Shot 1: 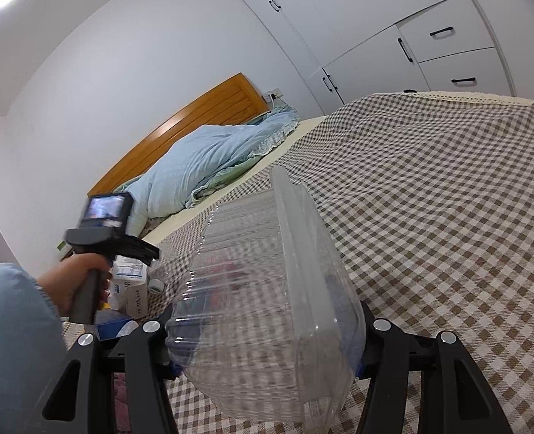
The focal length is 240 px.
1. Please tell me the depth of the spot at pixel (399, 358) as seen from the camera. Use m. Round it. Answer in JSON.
{"value_m": 0.06}
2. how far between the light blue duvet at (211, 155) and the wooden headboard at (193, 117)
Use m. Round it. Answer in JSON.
{"value_m": 0.95}
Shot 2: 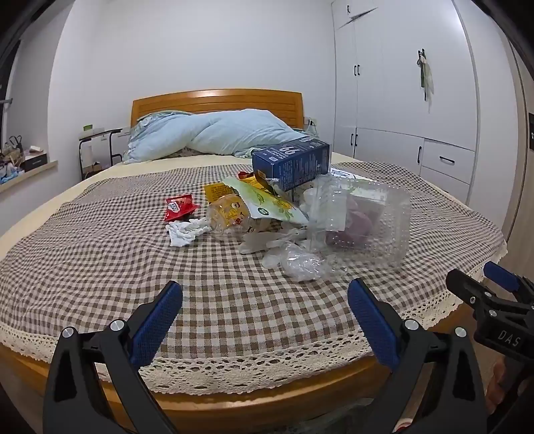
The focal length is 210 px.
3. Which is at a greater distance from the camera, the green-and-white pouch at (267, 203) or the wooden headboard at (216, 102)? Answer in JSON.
{"value": "wooden headboard"}
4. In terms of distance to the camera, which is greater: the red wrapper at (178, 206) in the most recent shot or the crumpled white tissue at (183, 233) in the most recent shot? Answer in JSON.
{"value": "red wrapper"}
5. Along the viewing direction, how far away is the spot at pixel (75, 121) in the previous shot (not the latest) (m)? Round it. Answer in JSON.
{"value_m": 1.56}
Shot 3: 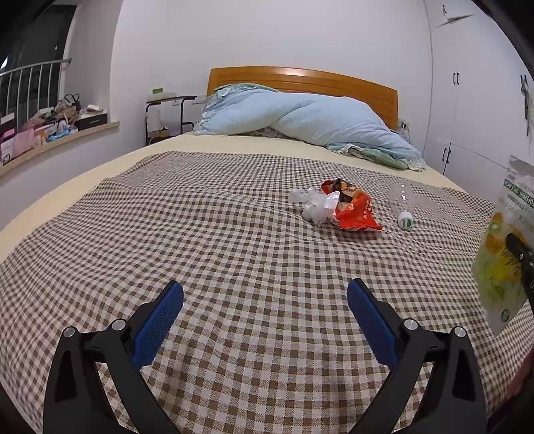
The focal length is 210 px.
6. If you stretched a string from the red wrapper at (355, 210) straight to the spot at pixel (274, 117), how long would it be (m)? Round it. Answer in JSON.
{"value_m": 1.03}
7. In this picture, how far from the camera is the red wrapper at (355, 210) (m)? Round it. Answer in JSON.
{"value_m": 0.28}
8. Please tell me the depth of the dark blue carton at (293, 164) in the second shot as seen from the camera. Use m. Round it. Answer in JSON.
{"value_m": 0.27}
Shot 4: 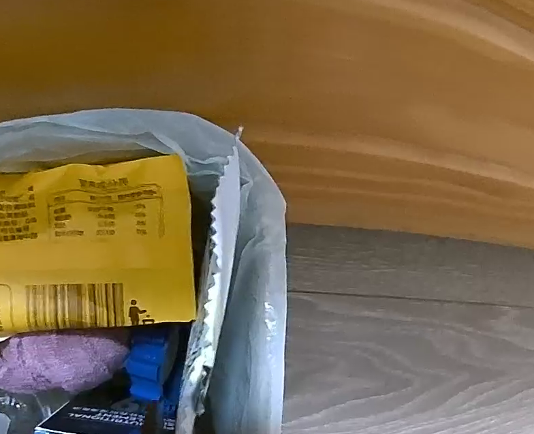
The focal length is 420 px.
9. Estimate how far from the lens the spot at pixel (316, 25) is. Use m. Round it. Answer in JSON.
{"value_m": 0.13}
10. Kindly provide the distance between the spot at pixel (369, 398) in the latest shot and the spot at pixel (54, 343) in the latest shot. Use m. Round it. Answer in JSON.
{"value_m": 0.28}
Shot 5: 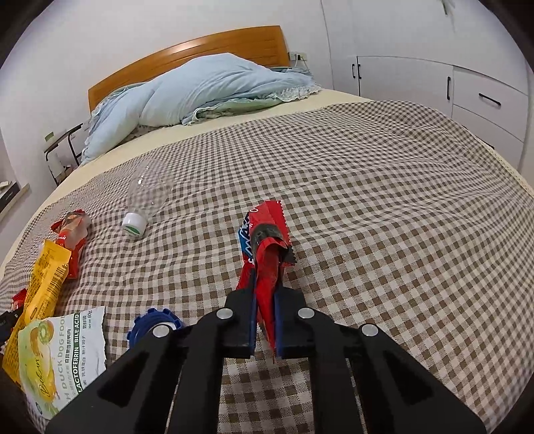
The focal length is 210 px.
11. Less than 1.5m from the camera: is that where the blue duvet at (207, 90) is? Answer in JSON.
{"value": true}
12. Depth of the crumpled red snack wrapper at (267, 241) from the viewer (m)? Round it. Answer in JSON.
{"value_m": 0.09}
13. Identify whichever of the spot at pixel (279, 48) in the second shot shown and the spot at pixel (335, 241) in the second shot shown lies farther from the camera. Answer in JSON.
{"value": "spot at pixel (279, 48) in the second shot shown"}
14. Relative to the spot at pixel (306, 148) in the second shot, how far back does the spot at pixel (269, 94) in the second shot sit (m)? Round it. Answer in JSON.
{"value_m": 1.43}
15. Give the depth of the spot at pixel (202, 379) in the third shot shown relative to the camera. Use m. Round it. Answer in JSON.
{"value_m": 0.10}
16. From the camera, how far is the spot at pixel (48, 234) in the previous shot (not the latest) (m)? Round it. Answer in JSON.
{"value_m": 0.15}
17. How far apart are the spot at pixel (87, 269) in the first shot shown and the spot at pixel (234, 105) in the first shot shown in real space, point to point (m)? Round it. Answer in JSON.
{"value_m": 1.81}
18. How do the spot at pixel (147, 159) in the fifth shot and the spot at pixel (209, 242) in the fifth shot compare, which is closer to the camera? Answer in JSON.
{"value": "spot at pixel (209, 242) in the fifth shot"}
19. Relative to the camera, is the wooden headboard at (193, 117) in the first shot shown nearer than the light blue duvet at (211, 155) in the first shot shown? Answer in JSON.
{"value": false}
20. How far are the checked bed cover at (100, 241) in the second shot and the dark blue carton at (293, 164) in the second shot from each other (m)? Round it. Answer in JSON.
{"value_m": 0.33}
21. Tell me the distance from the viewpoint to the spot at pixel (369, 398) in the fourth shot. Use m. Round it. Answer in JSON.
{"value_m": 0.34}
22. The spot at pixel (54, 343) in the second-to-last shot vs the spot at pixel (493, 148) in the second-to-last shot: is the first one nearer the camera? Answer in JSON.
{"value": true}
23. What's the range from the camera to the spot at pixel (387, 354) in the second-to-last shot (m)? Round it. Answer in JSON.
{"value_m": 0.35}
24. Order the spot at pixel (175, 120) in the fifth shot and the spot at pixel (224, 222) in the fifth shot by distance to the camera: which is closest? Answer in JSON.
{"value": "spot at pixel (224, 222) in the fifth shot"}
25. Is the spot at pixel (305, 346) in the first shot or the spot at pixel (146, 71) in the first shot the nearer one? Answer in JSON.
{"value": "spot at pixel (305, 346) in the first shot"}
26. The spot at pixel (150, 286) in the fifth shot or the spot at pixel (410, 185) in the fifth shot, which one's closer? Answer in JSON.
{"value": "spot at pixel (150, 286) in the fifth shot"}
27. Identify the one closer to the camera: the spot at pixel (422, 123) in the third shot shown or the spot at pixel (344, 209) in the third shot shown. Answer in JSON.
{"value": "spot at pixel (344, 209) in the third shot shown"}
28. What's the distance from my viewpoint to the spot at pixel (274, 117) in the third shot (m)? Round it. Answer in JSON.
{"value_m": 1.10}
